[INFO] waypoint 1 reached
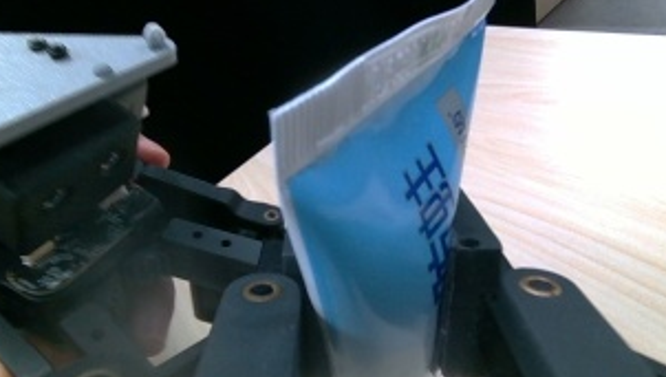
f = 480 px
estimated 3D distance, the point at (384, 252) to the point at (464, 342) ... 0.03 m
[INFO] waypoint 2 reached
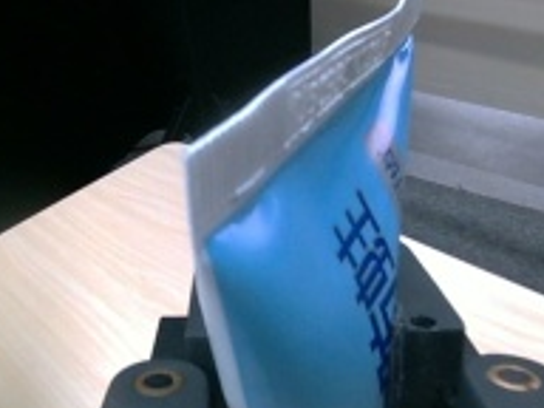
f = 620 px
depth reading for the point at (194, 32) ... 1.48 m
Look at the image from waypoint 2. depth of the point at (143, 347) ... 0.47 m
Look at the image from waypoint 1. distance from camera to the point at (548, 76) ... 0.45 m
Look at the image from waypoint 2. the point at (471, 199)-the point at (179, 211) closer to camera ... The point at (179, 211)
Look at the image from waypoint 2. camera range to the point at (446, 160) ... 1.84 m
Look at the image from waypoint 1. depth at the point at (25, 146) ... 0.12 m
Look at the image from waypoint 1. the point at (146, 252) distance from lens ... 0.15 m
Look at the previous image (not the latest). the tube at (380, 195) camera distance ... 0.07 m
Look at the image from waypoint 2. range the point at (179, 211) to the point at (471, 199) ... 1.25 m
